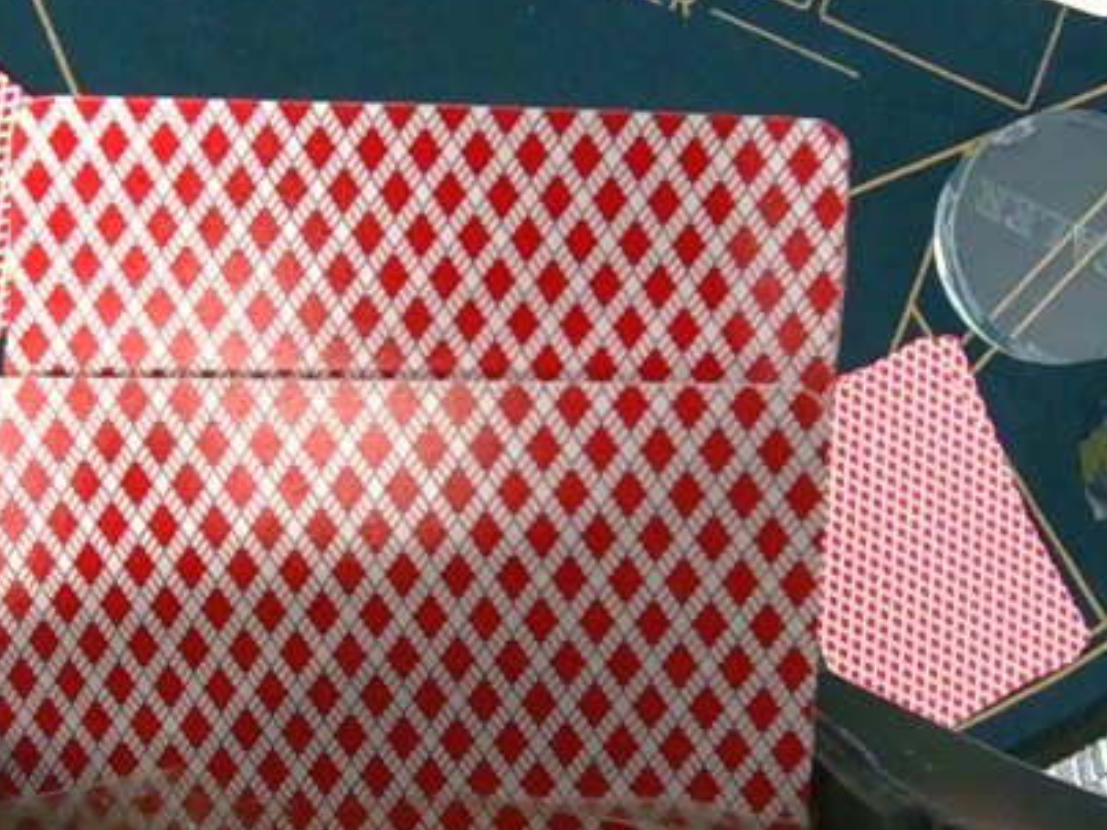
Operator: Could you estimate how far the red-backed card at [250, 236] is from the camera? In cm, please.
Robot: 8.8 centimeters
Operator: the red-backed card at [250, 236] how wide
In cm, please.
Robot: 2.0 centimeters
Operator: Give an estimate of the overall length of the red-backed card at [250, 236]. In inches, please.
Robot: 2.4 inches
